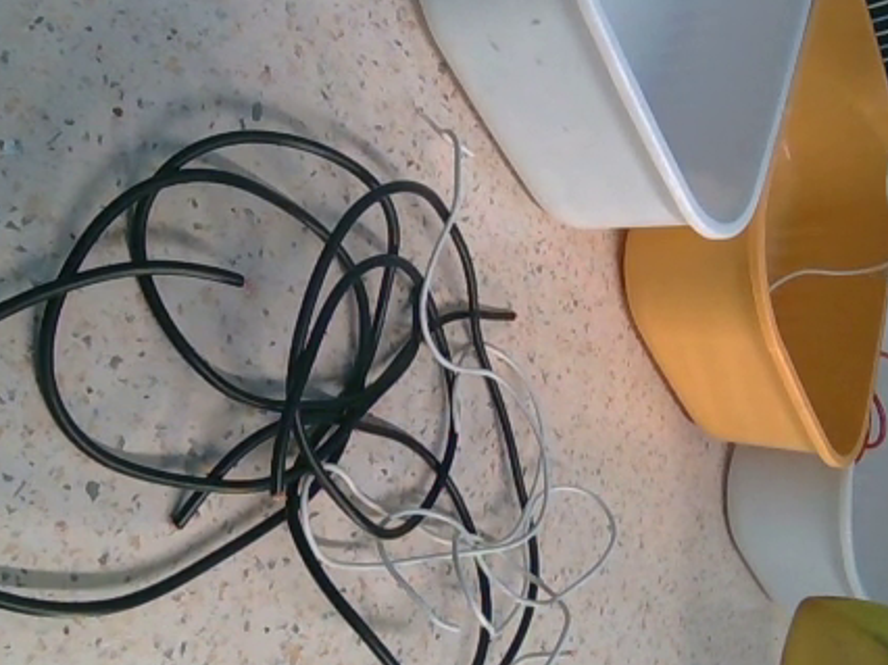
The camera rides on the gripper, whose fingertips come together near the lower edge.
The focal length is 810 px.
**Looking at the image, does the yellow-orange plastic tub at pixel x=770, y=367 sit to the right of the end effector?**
Yes.

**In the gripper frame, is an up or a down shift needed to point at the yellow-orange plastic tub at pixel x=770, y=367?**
It's down in the gripper's frame.

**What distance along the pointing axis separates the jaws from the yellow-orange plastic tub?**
The yellow-orange plastic tub is 9 in ahead.

